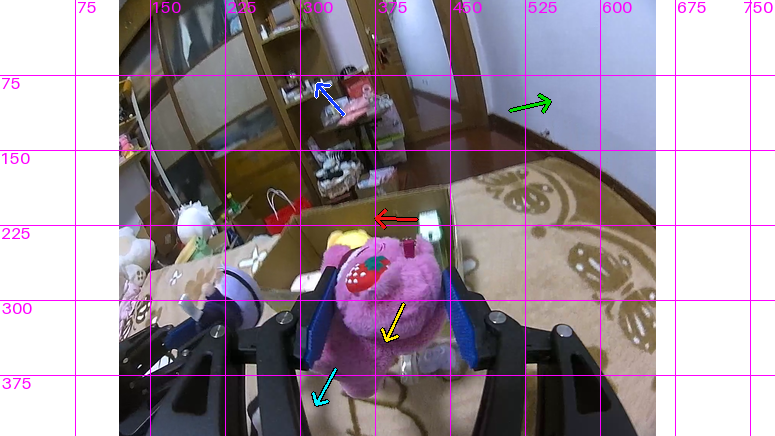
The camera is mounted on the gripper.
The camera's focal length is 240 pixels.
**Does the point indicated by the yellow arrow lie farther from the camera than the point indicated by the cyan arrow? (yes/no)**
no

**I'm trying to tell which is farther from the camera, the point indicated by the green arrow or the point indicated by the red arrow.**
point indicated by the green arrow

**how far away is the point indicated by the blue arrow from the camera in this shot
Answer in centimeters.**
130

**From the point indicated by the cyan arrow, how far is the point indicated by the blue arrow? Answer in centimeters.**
158

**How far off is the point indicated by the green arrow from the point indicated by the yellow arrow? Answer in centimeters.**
158

